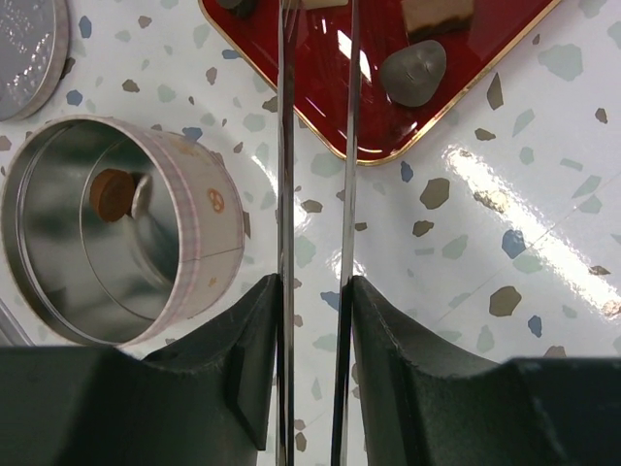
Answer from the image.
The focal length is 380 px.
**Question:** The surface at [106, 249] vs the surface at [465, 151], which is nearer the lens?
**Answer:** The surface at [465, 151]

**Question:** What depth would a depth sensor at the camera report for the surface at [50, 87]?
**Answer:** 28.7 cm

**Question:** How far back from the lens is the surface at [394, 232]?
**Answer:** 22.5 cm

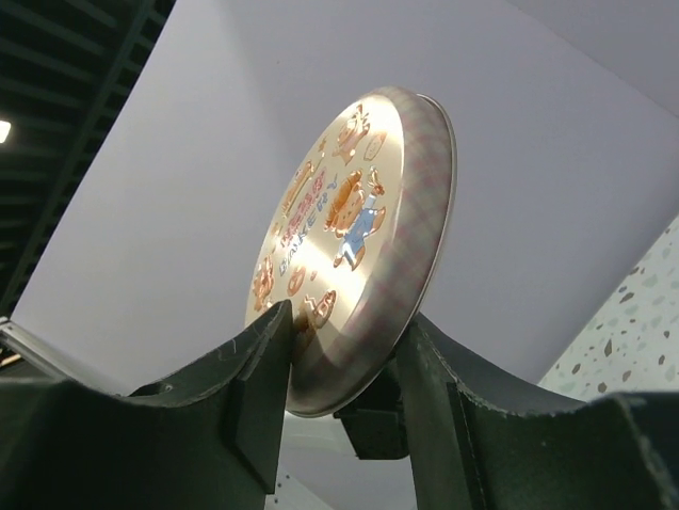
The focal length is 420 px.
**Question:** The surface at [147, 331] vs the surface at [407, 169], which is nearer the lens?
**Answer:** The surface at [407, 169]

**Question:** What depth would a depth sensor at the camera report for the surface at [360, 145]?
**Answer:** 15.9 cm

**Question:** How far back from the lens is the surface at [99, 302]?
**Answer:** 86.9 cm

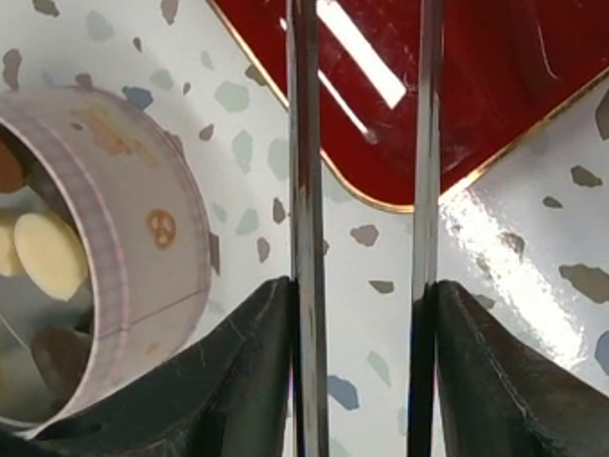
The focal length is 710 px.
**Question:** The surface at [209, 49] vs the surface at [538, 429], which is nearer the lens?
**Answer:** The surface at [538, 429]

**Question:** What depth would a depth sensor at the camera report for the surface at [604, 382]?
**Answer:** 23.6 cm

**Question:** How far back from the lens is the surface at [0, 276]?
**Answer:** 34.6 cm

